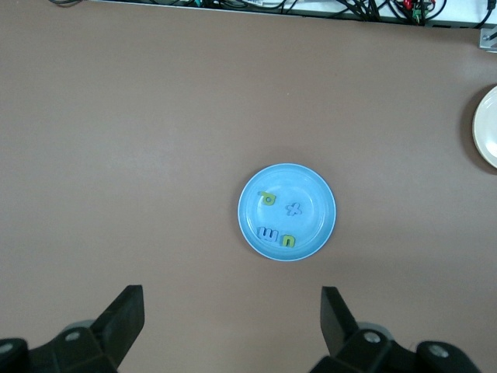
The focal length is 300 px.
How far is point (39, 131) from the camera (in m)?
0.637
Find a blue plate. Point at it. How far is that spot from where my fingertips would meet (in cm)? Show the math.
Where the fingertips would meet: pixel (232, 303), depth: about 16.4 cm
Blue plate: pixel (287, 207), depth: about 63.4 cm
Forward = object depth - fingertip depth = 63.4 - 16.4 = 47.0 cm
Right of the fingertips: about 8.7 cm
Down from the fingertips: about -2.4 cm
Straight-line distance = sqrt(forward^2 + right^2 + down^2) = sqrt(47.0^2 + 8.7^2 + (-2.4)^2) = 47.9 cm
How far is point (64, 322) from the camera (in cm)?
63.8
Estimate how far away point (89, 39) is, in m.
0.639
